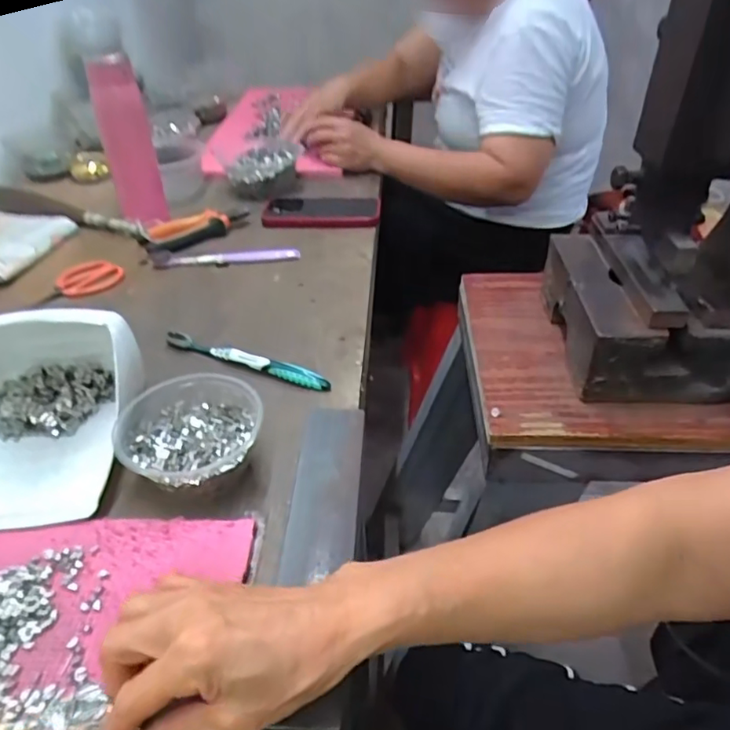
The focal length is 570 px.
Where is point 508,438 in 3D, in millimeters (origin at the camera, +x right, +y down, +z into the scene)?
(133, 68, 528)

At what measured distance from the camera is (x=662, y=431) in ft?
1.705

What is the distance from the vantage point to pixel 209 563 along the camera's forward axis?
0.376m

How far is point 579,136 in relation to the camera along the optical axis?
0.998m

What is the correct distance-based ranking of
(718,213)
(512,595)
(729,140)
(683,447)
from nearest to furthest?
1. (512,595)
2. (729,140)
3. (683,447)
4. (718,213)

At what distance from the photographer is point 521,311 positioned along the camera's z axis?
693 millimetres

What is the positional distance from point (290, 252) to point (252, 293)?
0.089m

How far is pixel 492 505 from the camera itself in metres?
0.587

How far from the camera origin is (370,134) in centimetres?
90.7

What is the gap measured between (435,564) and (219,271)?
51.2 cm

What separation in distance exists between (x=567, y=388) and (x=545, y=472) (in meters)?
0.086

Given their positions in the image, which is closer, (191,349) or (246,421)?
(246,421)

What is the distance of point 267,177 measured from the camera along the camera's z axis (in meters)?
0.874

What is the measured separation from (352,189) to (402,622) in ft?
2.635

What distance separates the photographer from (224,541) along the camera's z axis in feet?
1.276

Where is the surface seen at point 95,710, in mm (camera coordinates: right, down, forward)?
(-145, 186, 307)

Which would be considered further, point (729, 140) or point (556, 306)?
point (556, 306)

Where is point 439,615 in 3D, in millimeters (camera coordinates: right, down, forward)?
(40, 133, 301)

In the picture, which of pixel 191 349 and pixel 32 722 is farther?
pixel 191 349

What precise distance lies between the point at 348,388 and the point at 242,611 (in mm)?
269

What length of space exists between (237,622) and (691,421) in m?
0.450

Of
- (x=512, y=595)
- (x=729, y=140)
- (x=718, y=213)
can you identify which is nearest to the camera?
(x=512, y=595)

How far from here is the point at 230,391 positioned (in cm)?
46.1
